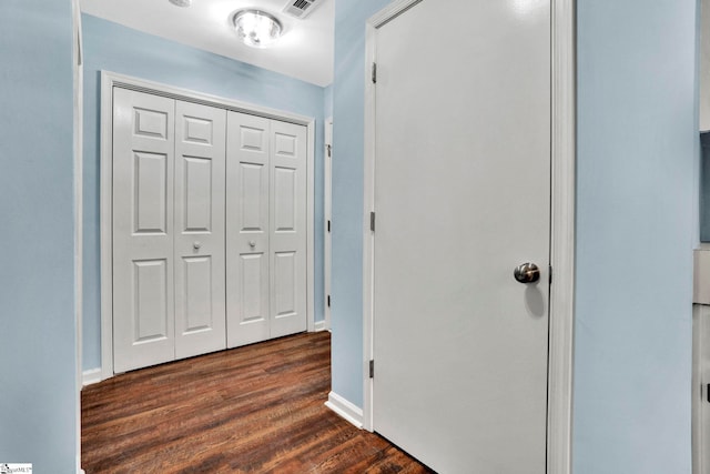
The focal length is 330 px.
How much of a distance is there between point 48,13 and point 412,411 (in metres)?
1.97

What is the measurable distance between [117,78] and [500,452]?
3.05 metres

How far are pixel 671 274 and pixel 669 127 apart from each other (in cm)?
38

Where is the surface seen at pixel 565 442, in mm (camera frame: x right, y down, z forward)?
(638, 623, 1017)

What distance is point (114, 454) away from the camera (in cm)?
152

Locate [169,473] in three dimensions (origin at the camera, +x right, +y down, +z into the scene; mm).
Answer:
(-777, 988, 1399)

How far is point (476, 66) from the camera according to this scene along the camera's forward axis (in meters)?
1.24

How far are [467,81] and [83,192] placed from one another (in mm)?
2446

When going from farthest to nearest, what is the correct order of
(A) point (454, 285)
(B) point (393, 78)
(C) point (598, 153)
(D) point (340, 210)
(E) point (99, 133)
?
(E) point (99, 133) → (D) point (340, 210) → (B) point (393, 78) → (A) point (454, 285) → (C) point (598, 153)

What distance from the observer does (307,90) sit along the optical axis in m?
3.25

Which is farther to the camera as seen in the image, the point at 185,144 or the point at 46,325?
the point at 185,144

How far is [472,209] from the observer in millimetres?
1258

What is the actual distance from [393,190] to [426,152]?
0.80ft

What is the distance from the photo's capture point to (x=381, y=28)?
1.63 m

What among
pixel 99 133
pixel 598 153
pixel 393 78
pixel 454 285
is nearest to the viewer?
pixel 598 153

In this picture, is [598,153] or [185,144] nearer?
[598,153]

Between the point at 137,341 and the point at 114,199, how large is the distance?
1.03 metres

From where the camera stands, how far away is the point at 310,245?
3.29 m

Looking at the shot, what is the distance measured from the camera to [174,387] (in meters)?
2.17

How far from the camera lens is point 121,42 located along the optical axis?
2.33m

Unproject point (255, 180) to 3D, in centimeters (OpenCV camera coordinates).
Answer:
(-87, -50, 294)

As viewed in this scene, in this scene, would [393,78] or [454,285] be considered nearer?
[454,285]

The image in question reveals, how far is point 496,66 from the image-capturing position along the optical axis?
1.18 m
